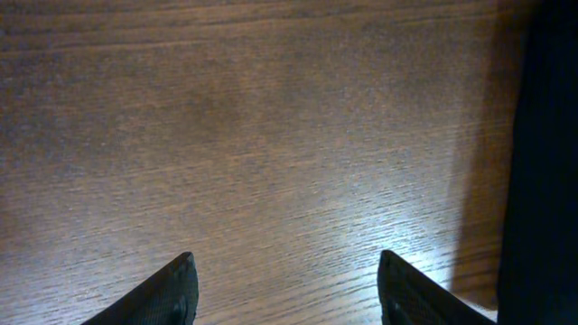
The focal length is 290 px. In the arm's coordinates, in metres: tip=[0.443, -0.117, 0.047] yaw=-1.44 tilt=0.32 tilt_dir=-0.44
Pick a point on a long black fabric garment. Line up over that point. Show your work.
Long black fabric garment: pixel (538, 263)
Spot straight below the gripper: (269, 209)
Offset right in the picture ≈ 0.149 m
Offset up in the picture ≈ -0.034 m
Picture right, in the arm's axes = (cos(yaw), sin(yaw)) = (cos(-1.44), sin(-1.44)) = (0.130, -0.991)
Picture up, in the arm's axes = (-sin(yaw), cos(yaw)) = (0.991, 0.130)
Move = offset right × picture right + offset up × picture up = 0.149 × (0.130, -0.991) + (-0.034) × (0.991, 0.130) = (-0.014, -0.152) m
New position = tip + move = (0.443, -0.117) + (-0.014, -0.152) = (0.429, -0.269) m
Length of the move = √((-0.014)² + (-0.152)²) = 0.153 m
Lined up before moving (within 0.02 m)? 0.153 ≥ 0.02, so no
